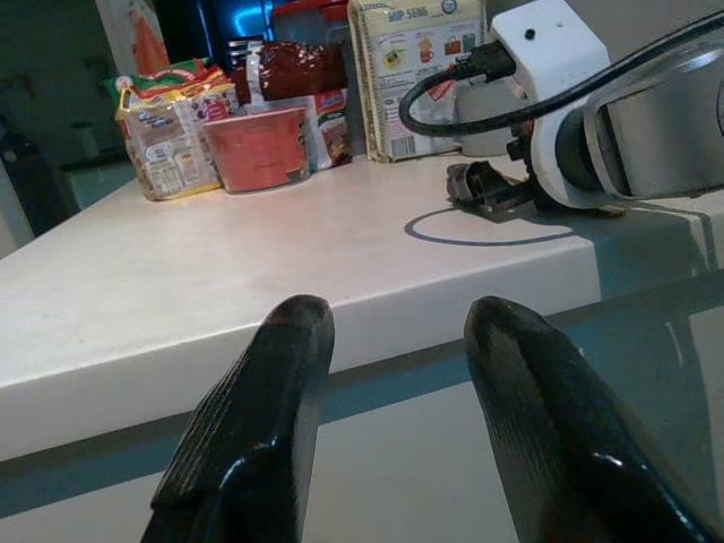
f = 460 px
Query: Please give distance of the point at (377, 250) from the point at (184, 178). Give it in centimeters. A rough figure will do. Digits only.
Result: 41
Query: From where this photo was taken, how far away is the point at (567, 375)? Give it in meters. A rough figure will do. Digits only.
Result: 0.07
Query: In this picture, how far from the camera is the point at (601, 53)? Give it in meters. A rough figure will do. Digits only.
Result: 0.24
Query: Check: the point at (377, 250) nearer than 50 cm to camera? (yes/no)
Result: yes
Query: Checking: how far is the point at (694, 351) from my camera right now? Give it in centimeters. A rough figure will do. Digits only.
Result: 31
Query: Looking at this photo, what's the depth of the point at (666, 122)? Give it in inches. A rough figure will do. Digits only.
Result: 7
